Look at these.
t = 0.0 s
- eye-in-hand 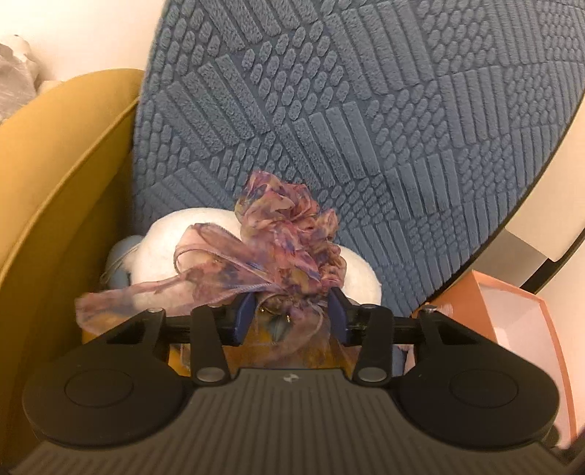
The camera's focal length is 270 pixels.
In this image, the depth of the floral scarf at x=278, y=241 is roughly 15.5 centimetres.
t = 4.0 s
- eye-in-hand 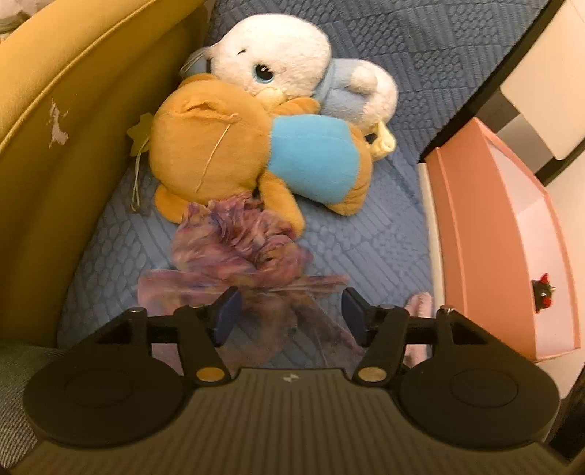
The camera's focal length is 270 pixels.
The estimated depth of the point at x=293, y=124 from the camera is 20.8 centimetres.
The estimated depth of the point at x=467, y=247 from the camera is 29.2 centimetres.
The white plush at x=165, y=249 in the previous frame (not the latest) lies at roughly 17.7 centimetres from the camera.
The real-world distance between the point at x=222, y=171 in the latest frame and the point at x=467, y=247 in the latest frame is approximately 29.7 centimetres.
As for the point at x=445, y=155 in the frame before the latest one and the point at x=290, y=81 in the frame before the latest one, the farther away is the point at x=445, y=155 in the frame before the latest one.
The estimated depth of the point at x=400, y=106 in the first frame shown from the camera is 17.6 centimetres.
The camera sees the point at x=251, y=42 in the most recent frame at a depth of 21.4 centimetres.
